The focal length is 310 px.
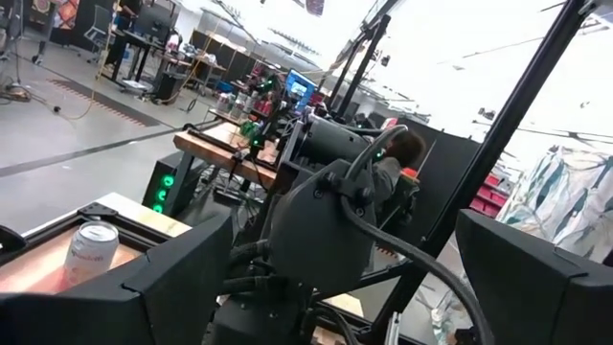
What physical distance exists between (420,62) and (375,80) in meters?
0.712

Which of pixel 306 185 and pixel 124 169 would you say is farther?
pixel 124 169

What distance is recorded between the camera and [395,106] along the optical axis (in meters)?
4.969

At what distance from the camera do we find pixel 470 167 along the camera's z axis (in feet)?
2.093

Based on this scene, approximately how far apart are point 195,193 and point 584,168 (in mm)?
2794

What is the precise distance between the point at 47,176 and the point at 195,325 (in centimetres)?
302.8

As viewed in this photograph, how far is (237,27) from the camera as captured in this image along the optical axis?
5.307 metres

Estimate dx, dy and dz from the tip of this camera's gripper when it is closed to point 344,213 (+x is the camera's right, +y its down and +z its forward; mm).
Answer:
(11, 4, 75)

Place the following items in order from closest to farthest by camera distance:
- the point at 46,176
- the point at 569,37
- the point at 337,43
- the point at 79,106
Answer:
the point at 569,37
the point at 46,176
the point at 79,106
the point at 337,43

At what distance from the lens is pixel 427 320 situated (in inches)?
107.56

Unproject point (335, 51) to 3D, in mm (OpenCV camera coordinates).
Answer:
(455, -2064, 5164)

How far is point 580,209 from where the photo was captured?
1.829 metres

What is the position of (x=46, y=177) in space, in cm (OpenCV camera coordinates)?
(-201.1, 2.0, 235.6)

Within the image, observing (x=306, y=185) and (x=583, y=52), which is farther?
(x=583, y=52)

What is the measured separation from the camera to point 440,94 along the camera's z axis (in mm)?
4764

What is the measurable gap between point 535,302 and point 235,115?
227.2 centimetres

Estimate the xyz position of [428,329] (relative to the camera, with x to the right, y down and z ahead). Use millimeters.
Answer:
(1018, 1304, 2609)

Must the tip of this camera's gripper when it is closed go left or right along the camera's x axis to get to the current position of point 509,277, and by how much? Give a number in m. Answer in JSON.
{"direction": "right", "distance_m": 0.042}

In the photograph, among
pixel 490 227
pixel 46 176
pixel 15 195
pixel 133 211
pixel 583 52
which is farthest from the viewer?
pixel 583 52

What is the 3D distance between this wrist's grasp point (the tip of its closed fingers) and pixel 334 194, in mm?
78

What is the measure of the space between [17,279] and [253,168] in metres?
1.279

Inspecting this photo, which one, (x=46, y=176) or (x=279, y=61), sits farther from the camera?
(x=279, y=61)

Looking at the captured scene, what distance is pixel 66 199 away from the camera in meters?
2.220

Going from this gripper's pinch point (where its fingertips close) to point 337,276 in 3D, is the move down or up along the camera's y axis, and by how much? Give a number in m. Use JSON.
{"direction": "down", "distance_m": 0.041}

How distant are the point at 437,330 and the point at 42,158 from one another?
363.4cm

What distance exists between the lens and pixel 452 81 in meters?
4.607

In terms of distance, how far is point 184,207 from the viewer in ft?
7.628
